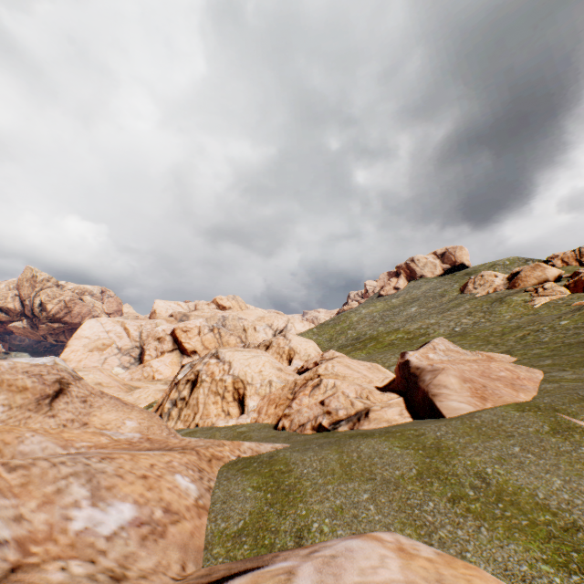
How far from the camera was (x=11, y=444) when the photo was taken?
5.59 meters

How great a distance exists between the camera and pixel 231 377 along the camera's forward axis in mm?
22062

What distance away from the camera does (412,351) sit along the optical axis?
17.1 meters

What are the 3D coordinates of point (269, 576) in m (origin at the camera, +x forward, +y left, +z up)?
(2.94, 0.23, -2.86)

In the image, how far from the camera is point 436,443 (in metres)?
6.11

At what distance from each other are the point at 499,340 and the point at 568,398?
1047 inches

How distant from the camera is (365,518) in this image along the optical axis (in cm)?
425

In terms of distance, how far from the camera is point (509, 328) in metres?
35.1

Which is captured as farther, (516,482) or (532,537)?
(516,482)

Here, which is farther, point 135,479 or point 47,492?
point 135,479

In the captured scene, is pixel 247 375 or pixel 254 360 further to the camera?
pixel 254 360

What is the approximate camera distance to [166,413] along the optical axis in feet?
75.2

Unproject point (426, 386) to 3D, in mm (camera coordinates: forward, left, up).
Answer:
(11094, -5114, -3588)

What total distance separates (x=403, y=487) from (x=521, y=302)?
60774mm

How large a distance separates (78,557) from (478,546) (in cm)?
466

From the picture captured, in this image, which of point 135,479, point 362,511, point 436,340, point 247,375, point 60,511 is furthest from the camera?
point 247,375

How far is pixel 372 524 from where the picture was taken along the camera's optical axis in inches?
163

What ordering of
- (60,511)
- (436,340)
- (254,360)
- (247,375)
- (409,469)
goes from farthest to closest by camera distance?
(254,360) → (247,375) → (436,340) → (409,469) → (60,511)

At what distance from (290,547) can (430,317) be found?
2623 inches

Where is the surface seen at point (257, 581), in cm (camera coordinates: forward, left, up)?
(285, 33, -283)

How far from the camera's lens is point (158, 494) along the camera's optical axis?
4.72 m

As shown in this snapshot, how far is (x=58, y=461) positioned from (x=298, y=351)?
32.9 m

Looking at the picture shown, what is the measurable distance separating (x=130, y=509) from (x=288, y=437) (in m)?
9.32
